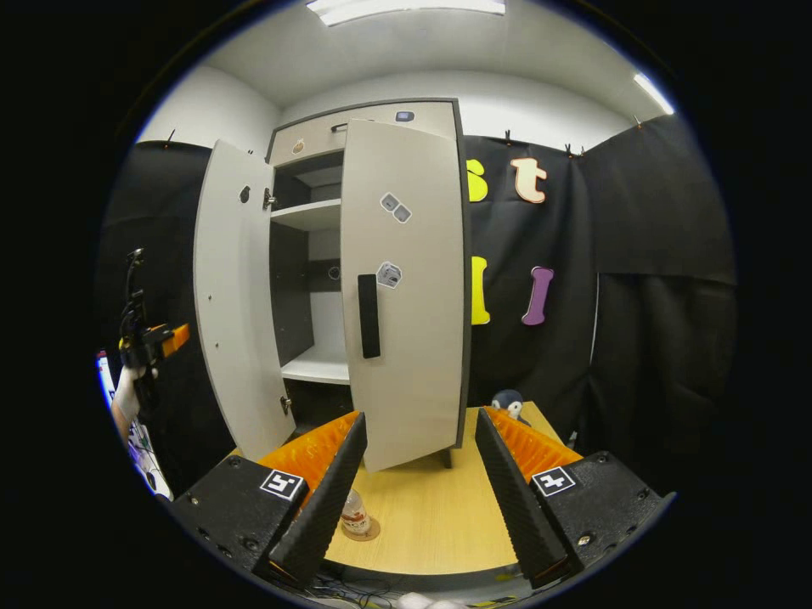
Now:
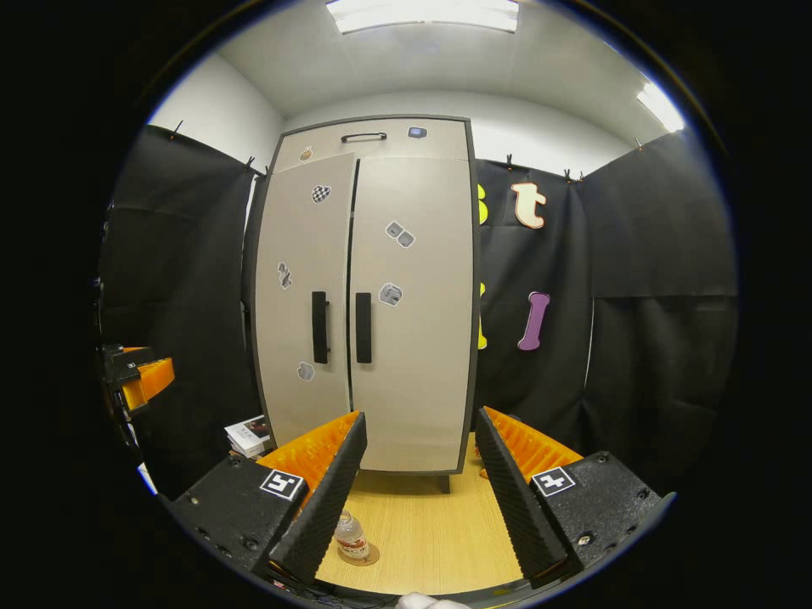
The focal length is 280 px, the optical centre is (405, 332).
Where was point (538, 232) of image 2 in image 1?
[539, 207]
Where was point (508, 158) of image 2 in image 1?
[506, 134]
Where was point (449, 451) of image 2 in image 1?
[448, 426]
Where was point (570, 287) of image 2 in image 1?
[574, 262]
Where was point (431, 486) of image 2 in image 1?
[432, 460]
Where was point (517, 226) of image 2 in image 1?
[518, 201]
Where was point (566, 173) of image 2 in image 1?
[566, 148]
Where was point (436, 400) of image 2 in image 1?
[432, 378]
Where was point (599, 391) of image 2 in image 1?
[604, 367]
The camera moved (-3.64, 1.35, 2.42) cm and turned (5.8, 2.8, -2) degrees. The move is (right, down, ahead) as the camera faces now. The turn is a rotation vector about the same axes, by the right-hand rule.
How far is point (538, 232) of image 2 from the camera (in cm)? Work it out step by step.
Match in image 1: (539, 207)
Lens distortion: too large to triangulate
Depth by eye ≈ 113.9 cm
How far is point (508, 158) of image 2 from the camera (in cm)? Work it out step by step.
Match in image 1: (506, 134)
Lens distortion: too large to triangulate
Depth by eye ≈ 110.8 cm
